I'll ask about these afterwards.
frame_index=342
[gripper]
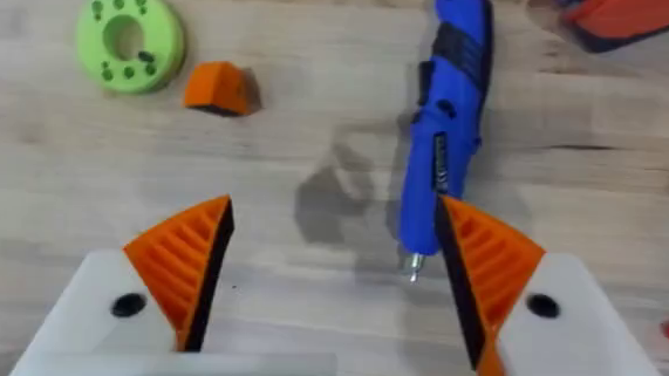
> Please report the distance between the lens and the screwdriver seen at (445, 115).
approximately 0.320 m
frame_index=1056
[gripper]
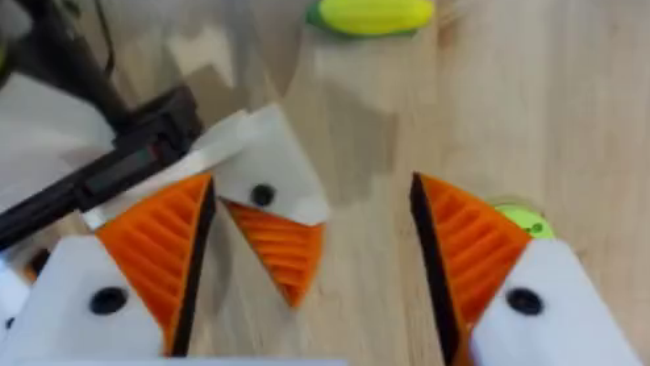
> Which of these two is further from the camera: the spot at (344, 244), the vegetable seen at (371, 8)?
the spot at (344, 244)
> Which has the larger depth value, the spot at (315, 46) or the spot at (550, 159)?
the spot at (550, 159)
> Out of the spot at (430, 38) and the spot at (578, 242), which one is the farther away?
the spot at (578, 242)
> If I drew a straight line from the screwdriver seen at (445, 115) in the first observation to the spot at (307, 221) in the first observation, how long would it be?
approximately 0.147 m
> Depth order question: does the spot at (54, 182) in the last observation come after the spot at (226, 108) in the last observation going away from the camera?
no
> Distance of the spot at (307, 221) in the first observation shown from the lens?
approximately 0.376 m
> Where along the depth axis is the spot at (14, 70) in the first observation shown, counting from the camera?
approximately 0.385 m
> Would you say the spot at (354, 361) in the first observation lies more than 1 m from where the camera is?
no
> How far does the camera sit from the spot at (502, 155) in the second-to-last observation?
approximately 0.358 m
